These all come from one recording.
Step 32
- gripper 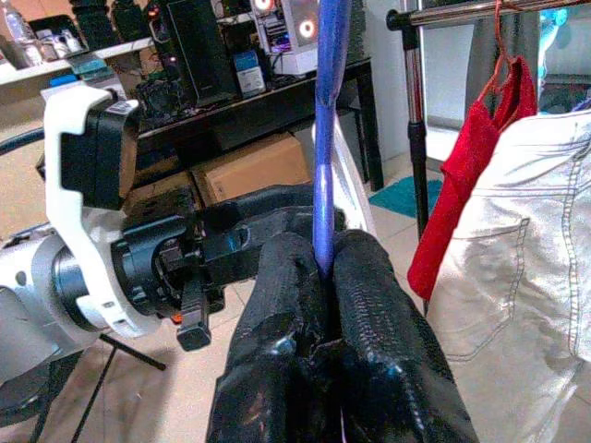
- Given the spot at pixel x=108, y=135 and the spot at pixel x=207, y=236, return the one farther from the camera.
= spot at pixel x=207, y=236
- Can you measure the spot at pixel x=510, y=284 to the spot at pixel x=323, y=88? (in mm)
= 389
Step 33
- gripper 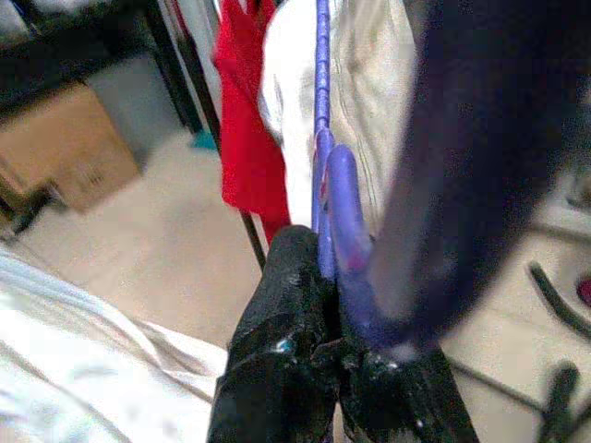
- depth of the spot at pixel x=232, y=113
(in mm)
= 394
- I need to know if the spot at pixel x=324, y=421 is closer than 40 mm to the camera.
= Nope.
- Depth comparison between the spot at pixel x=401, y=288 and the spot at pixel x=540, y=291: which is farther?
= spot at pixel x=540, y=291
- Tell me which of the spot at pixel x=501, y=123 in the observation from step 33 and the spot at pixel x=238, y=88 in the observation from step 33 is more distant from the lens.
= spot at pixel x=238, y=88 in the observation from step 33
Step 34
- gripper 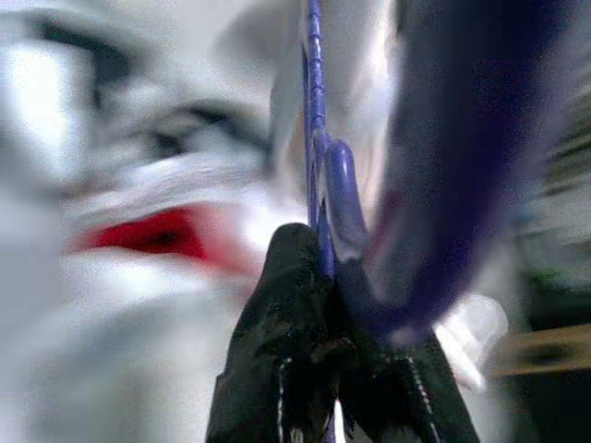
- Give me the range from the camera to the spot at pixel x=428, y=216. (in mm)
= 62
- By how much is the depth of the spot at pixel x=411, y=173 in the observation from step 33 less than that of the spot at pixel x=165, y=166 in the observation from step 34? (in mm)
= 133
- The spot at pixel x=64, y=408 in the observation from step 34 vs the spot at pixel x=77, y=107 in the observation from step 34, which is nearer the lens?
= spot at pixel x=64, y=408 in the observation from step 34
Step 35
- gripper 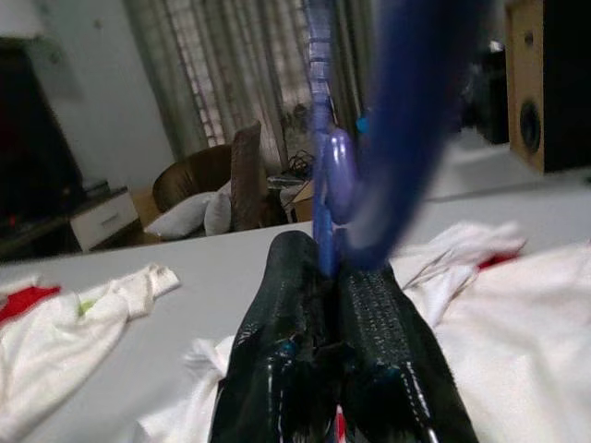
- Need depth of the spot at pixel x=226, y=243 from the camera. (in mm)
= 803
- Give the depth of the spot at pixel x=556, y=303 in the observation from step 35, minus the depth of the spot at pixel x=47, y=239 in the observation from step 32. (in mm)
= 119
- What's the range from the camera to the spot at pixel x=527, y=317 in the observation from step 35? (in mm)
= 278
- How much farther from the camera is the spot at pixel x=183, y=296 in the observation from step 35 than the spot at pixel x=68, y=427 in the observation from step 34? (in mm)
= 483
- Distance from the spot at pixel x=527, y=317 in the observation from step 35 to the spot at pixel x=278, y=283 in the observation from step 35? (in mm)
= 279
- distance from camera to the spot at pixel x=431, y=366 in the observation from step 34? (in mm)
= 64
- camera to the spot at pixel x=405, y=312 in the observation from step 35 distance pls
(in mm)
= 67
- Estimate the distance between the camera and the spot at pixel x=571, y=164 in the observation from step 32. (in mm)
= 332
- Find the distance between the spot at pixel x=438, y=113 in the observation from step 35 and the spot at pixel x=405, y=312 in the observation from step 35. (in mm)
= 35
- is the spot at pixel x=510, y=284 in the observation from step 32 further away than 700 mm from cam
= Nope.
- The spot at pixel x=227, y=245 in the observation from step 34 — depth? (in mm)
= 185
